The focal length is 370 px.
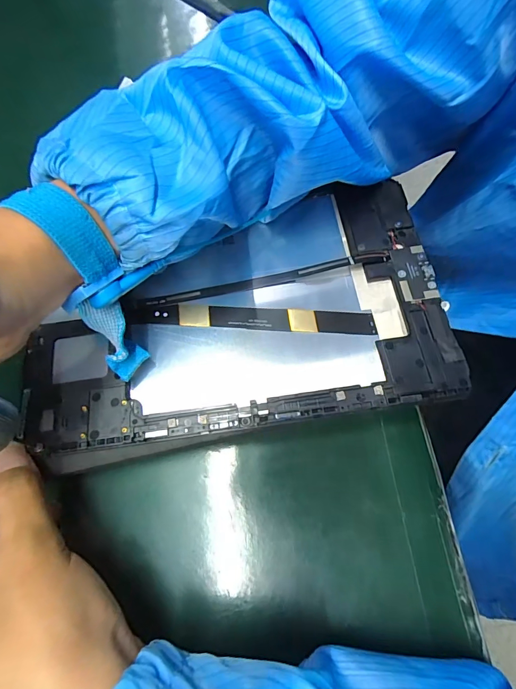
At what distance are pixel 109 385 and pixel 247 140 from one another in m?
0.150

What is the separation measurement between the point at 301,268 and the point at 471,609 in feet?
0.650

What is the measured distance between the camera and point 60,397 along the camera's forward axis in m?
0.201

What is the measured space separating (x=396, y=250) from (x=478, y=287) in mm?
101

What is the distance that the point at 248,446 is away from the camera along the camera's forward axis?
0.698ft

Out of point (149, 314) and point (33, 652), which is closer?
point (33, 652)

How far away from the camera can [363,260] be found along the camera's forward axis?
0.223 meters

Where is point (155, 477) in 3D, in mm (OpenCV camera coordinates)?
(-58, 75, 208)

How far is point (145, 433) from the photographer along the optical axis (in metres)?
0.193

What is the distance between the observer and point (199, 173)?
0.547 feet

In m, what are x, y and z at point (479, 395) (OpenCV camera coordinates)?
(0.191, 0.044, 0.317)

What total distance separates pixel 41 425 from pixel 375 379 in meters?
0.180

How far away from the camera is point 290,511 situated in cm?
20.2

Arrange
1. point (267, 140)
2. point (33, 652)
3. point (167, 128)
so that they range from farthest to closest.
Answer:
1. point (267, 140)
2. point (167, 128)
3. point (33, 652)

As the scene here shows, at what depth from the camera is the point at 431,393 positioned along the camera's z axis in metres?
0.195

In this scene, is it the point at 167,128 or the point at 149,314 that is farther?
the point at 149,314

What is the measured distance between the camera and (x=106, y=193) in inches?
5.89

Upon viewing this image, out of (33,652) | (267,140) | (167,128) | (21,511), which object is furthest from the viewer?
(267,140)

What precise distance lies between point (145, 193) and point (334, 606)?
213 mm

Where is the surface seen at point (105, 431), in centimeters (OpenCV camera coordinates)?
(-8.0, 4.5, 19.3)

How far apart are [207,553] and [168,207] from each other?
17.1 cm

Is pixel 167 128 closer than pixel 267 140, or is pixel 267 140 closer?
pixel 167 128

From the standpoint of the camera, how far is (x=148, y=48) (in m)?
0.404
